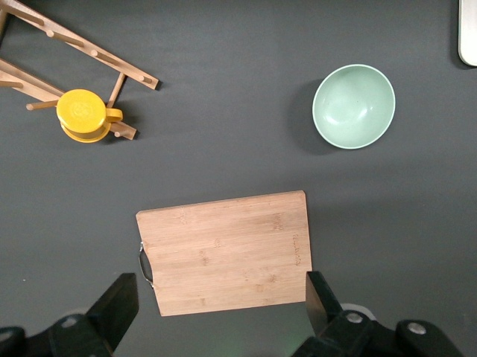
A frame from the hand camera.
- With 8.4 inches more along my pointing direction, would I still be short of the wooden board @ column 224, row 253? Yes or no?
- yes
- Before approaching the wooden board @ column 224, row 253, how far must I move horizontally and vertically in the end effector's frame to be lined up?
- left 0.9 inches, down 4.7 inches
